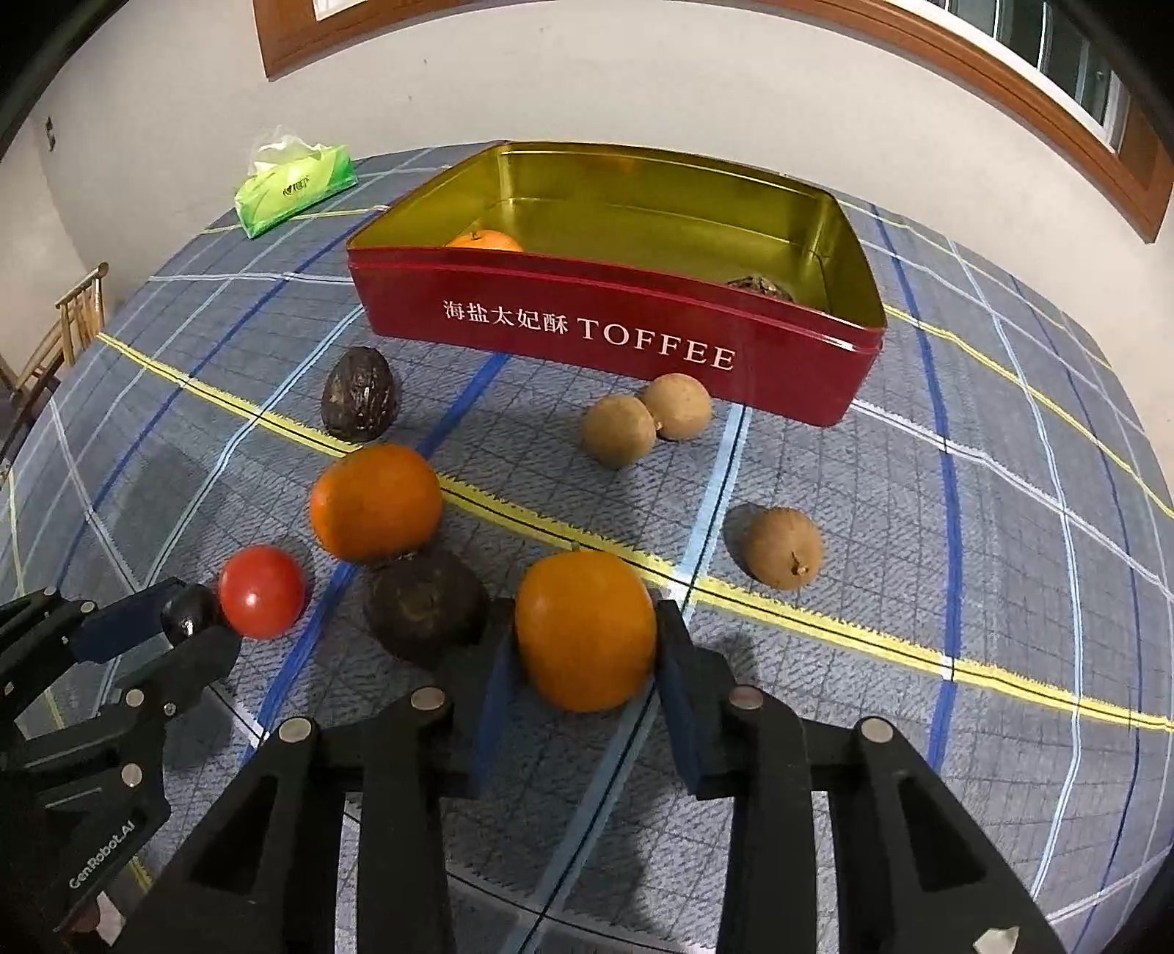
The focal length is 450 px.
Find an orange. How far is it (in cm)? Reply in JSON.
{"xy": [585, 621], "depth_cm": 9.8}
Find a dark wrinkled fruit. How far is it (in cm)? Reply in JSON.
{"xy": [360, 395], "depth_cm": 14.9}
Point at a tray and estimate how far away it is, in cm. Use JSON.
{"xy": [633, 240], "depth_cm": 24.6}
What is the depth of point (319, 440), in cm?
16.9
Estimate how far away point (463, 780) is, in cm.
6.3
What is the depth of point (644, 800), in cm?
10.2
